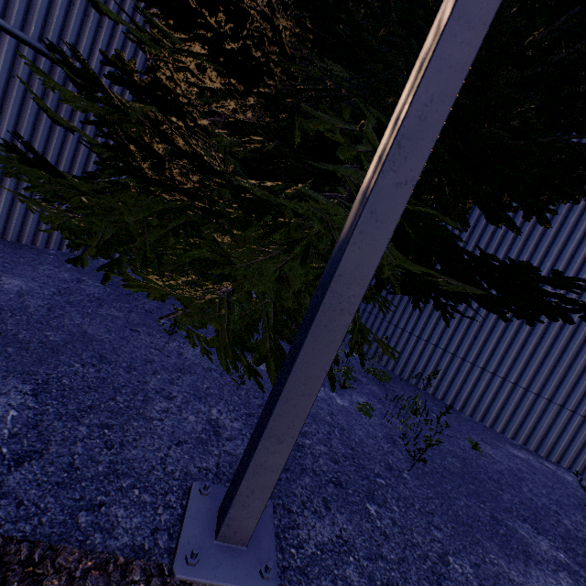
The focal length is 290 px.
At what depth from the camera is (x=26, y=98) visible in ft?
13.7

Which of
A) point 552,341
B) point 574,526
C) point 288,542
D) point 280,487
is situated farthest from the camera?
point 552,341

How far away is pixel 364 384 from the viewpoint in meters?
5.11

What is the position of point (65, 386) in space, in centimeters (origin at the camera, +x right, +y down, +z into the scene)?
(-171, 71, 221)

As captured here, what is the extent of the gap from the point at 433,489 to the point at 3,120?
7086 millimetres

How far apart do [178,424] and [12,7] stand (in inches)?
223

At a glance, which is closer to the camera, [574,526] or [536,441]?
[574,526]

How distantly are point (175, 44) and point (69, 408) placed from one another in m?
4.67

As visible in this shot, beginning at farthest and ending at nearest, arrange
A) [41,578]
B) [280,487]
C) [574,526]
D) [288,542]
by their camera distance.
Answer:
[574,526] > [280,487] > [288,542] > [41,578]

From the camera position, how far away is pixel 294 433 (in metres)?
1.45

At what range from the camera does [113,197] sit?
4543 millimetres

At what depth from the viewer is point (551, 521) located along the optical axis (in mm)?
3271

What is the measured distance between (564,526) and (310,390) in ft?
13.5

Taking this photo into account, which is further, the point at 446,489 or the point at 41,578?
the point at 446,489

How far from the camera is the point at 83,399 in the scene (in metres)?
2.16

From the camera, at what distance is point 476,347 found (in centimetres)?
591

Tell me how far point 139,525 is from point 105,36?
6.35 m

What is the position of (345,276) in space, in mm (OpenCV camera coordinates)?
(240, -77, 1333)

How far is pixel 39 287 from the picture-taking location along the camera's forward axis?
355cm

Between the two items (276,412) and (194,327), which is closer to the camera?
(276,412)

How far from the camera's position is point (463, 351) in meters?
6.02

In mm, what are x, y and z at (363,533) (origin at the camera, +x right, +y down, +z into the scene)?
(497, 1684, 2053)

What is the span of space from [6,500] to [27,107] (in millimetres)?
5238
